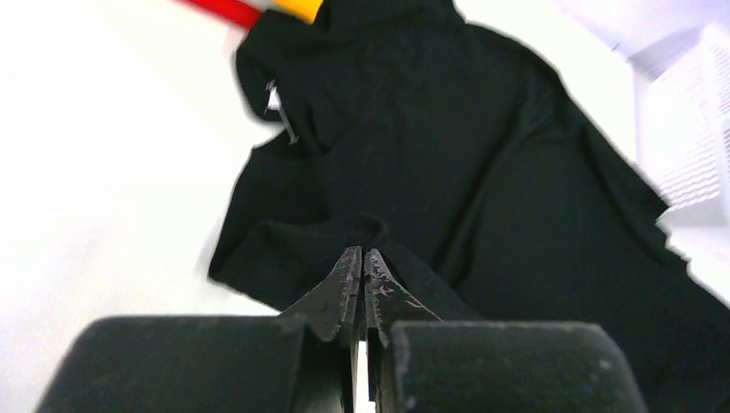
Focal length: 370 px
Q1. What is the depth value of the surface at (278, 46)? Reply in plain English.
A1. Roughly 36.5 centimeters.

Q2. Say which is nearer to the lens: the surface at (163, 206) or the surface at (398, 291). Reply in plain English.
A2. That would be the surface at (398, 291).

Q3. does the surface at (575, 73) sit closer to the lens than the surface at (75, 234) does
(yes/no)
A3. No.

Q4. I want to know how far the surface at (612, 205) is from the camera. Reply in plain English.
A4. I'd estimate 51.9 centimeters.

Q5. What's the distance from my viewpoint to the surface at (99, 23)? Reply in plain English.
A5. Estimated at 31.2 centimeters.

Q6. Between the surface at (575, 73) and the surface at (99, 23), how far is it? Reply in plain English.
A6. Close to 61.2 centimeters.

